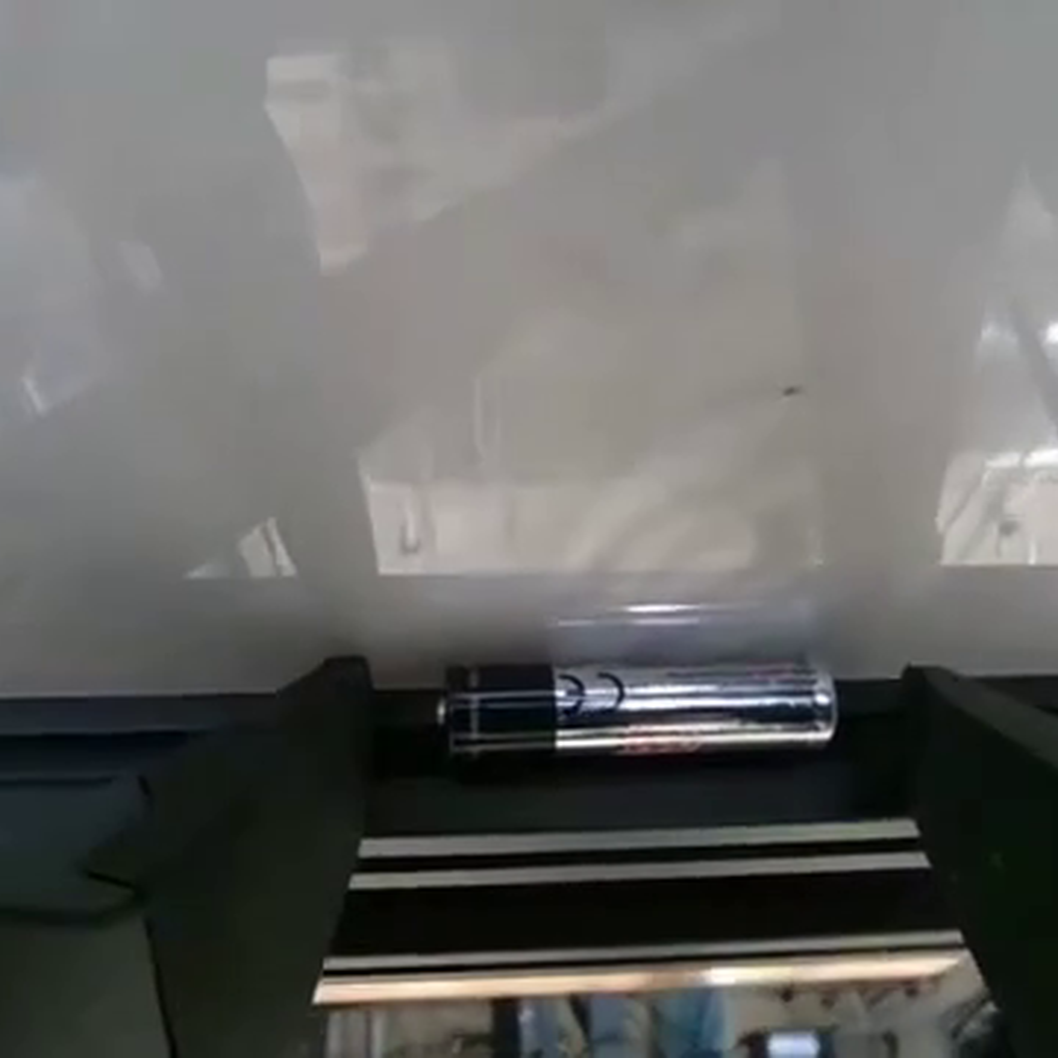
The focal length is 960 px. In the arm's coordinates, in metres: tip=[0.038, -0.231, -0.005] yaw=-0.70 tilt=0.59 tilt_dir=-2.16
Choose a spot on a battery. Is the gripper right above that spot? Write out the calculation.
Battery: at (527, 709)
Where the gripper would land: (607, 704)
Offset right in the image ≈ -0.010 m
Offset up in the image ≈ 0.009 m
Image right, in the arm's axes = (cos(yaw), sin(yaw)) = (cos(-0.70), sin(-0.70)) = (0.765, -0.644)
Image up, in the arm's axes = (-sin(yaw), cos(yaw)) = (0.644, 0.765)
Move = offset right · image right + offset up · image up = -0.010 · (0.765, -0.644) + 0.009 · (0.644, 0.765) = (-0.002, 0.013) m
Goal = tip + move = (0.038, -0.231) + (-0.002, 0.013) = (0.036, -0.218) m
Length of the move = √((-0.002)² + 0.013²) = 0.013 m
Lined up (within 0.02 m)? 0.013 < 0.02, so yes
